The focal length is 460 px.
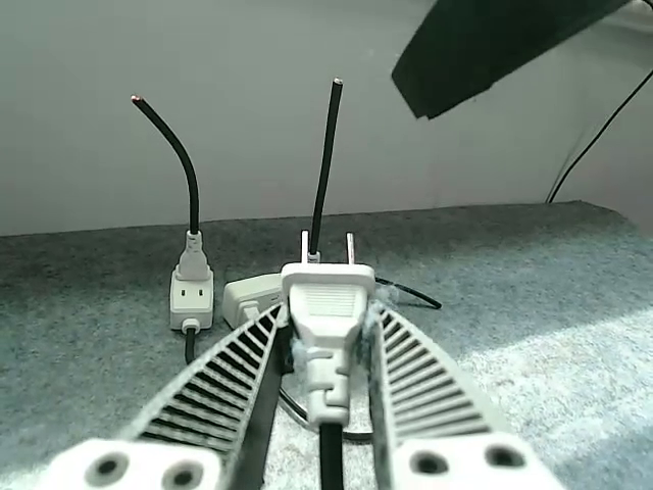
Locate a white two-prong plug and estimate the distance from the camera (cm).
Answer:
(319, 290), 12.5 cm

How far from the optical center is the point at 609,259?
52.4cm

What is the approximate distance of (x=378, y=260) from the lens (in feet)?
1.435

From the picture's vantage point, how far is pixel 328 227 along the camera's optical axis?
481 millimetres

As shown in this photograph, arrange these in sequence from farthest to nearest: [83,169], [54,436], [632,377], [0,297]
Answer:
[83,169] → [632,377] → [0,297] → [54,436]

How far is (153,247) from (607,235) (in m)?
0.540

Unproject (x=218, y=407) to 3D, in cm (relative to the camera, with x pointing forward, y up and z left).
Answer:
(8.9, -3.1, 2.1)

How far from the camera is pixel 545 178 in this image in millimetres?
641

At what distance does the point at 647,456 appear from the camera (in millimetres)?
281

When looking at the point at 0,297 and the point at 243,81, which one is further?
the point at 243,81

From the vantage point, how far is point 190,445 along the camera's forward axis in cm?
8.1

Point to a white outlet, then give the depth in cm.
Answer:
[190, 292], 32.1 cm

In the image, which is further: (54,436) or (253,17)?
(253,17)

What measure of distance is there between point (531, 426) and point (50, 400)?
28.1 cm

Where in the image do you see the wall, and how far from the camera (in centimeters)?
(306, 91), 43.3 centimeters

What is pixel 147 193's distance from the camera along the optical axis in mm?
412

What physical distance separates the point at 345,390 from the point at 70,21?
0.351 meters

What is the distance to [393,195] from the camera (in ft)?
1.758

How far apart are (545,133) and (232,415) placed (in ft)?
2.030

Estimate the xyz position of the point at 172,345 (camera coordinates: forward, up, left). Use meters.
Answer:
(0.301, -0.065, 0.100)
